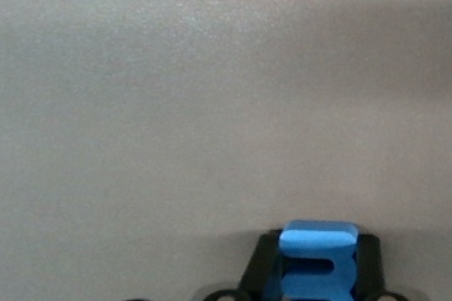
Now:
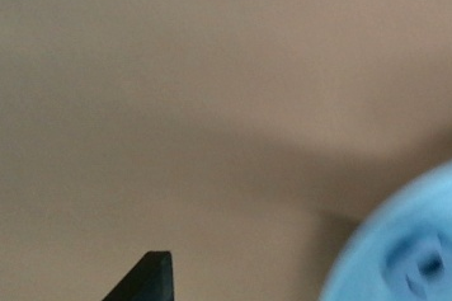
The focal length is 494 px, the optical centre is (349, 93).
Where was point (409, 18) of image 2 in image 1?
out of view
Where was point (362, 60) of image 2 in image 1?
out of view
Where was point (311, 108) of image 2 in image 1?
out of view
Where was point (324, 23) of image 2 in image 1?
out of view
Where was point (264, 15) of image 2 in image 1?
out of view
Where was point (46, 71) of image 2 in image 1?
out of view
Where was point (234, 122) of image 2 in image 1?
out of view
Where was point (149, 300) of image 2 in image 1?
on the gripper
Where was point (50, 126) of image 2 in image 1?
out of view
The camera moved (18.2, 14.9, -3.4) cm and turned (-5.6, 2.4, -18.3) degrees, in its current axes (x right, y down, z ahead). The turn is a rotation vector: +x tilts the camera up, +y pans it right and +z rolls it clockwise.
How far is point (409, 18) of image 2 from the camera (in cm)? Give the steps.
Match in image 1: out of view, so can't triangulate
Depth ~ 19.7 cm
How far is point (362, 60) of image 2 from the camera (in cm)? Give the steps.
Match in image 1: out of view, so can't triangulate
Depth ~ 20.3 cm
